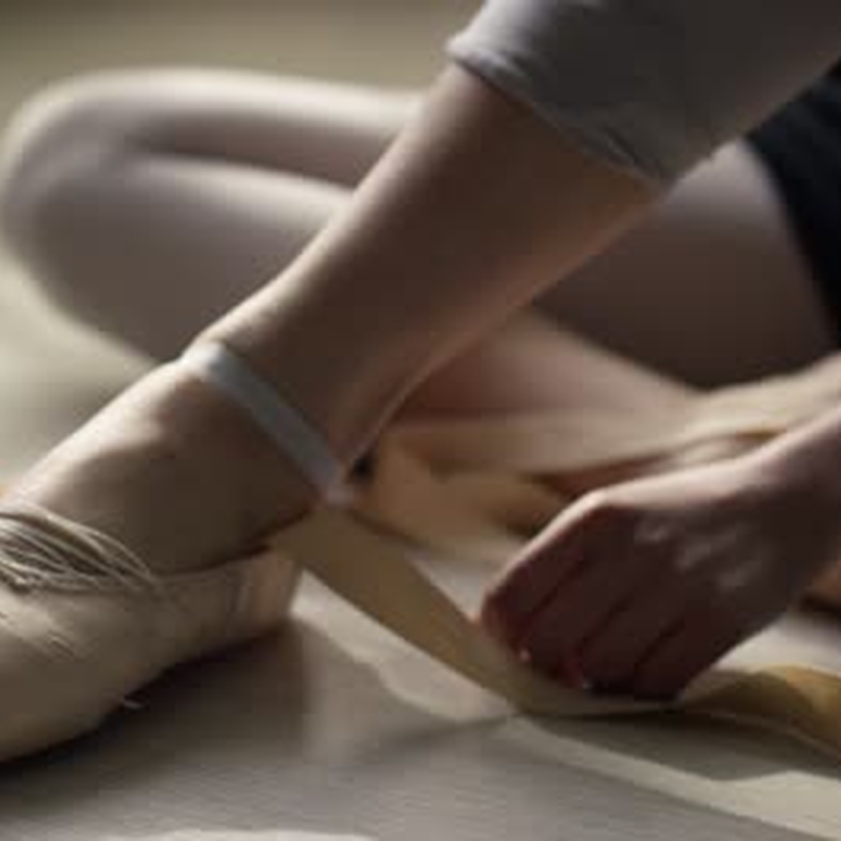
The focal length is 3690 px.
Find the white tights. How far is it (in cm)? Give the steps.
Position in the image: (294, 154)
Edge pixels: (1, 167), (823, 307)
Span in pixels = sqrt((823 - 1)^2 + (307 - 167)^2) = 834 px
Actual span ≈ 34.4 cm
Distance from the camera = focal length * actual span / span in pixels = 3690 * 34.4 / 834 = 152.2 cm
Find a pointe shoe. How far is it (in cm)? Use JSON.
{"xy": [39, 625], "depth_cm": 115.7}
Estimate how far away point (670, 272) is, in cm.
149.5
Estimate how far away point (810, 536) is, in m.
1.24
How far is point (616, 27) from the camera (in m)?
1.19
